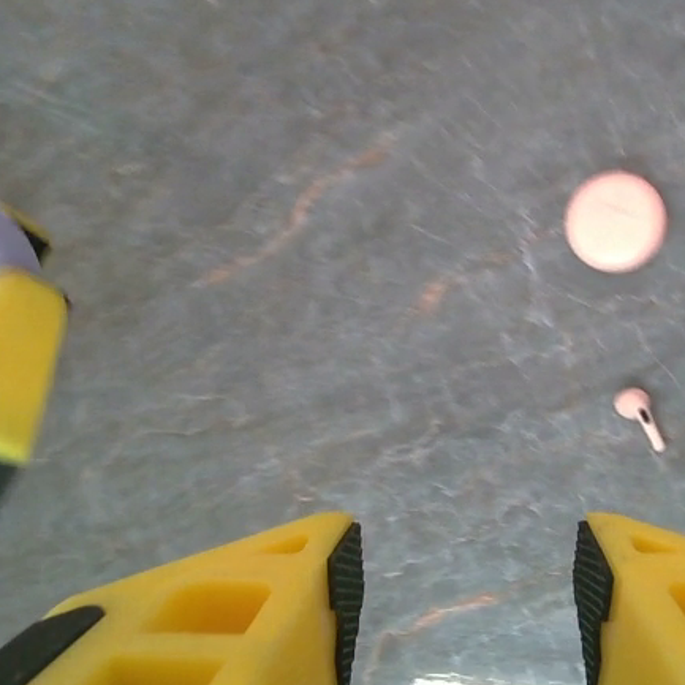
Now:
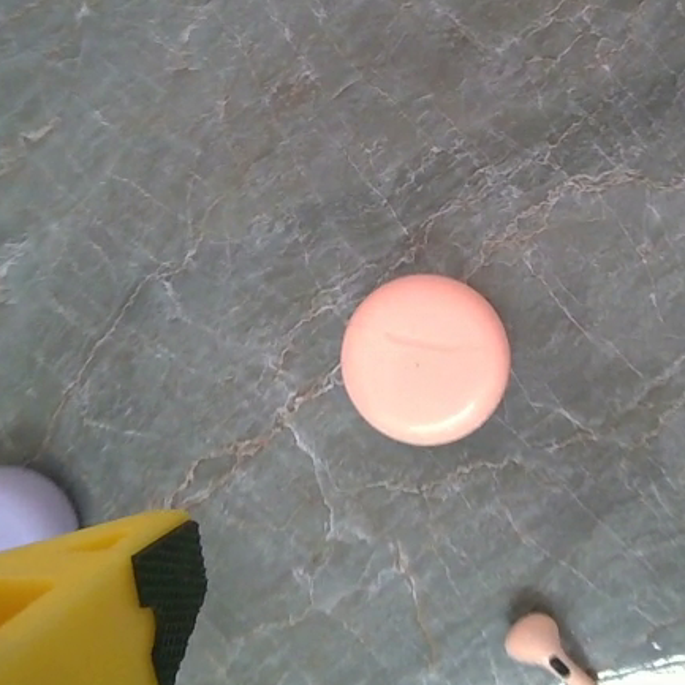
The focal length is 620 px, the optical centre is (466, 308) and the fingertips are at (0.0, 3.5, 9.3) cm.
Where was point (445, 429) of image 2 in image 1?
[615, 263]
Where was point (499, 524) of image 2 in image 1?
[631, 335]
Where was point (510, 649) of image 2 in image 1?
[617, 406]
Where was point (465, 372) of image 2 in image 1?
[636, 231]
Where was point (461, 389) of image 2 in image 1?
[631, 238]
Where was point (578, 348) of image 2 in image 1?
out of view
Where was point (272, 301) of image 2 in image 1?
[533, 177]
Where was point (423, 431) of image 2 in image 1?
[602, 260]
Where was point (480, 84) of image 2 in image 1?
out of view
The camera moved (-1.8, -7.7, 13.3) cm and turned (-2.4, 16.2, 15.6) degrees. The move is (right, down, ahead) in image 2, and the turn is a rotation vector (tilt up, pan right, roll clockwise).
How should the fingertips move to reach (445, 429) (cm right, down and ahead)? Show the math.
Match in image 1: (615, 263)
Lens distortion: small
Without the rotation = (615, 263) rotated by (2.4, -16.2, -15.6) degrees = (419, 224)
Disparity in y = 224 - 429 = -205 px
Pixels from centre = 224 - 308 = -84 px
Depth = (focal length × move down - pixels from centre × move ahead) / disparity = (620 × (-7.7) - (-84) × 13.3) / (-205) = (-4774 - (-1117.2)) / (-205) = -3656.8 / (-205) = 17.8 cm
Right of the camera = (x - centre x) × depth / focal length = (445 - 466) × 17.8 / 620 = -0.6 cm
Down from the camera = (y - centre y) × depth / focal length = (429 - 308) × 17.8 / 620 = 3.5 cm
Offset = (right, down, depth) - fingertips = (-0.6, 3.5, 17.8) - (0.0, 3.5, 9.3) = (-0.6, 0.0, 8.5) cm
If I closed now, would that point be between the fingertips? no
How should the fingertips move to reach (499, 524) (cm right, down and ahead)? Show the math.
Match in image 1: (631, 335)
Lens distortion: small
Without the rotation = (631, 335) rotated by (2.4, -16.2, -15.6) degrees = (452, 288)
Disparity in y = 288 - 524 = -236 px
Pixels from centre = 288 - 308 = -20 px
Depth = (focal length × move down - pixels from centre × move ahead) / disparity = (620 × (-7.7) - (-20) × 13.3) / (-236) = (-4774 - (-266)) / (-236) = -4508 / (-236) = 19.1 cm
Right of the camera = (x - centre x) × depth / focal length = (499 - 466) × 19.1 / 620 = 1.0 cm
Down from the camera = (y - centre y) × depth / focal length = (524 - 308) × 19.1 / 620 = 6.7 cm
Offset = (right, down, depth) - fingertips = (1.0, 6.7, 19.1) - (0.0, 3.5, 9.3) = (1.0, 3.2, 9.8) cm
If I closed now, would that point be between the fingertips? no
